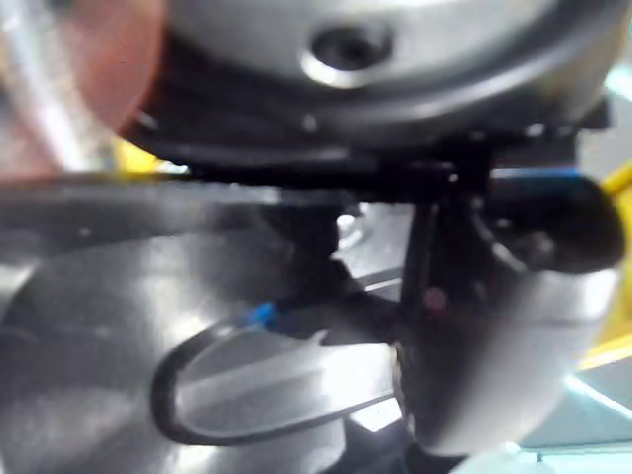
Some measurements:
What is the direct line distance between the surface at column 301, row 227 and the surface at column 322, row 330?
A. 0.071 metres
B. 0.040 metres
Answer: B.
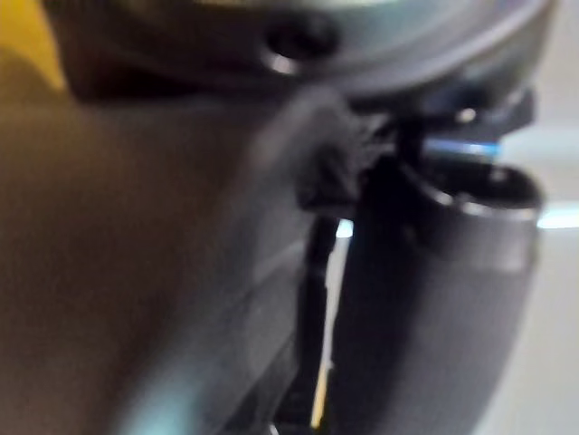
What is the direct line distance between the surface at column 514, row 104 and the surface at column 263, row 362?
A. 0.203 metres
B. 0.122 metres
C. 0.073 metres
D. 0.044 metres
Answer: C.
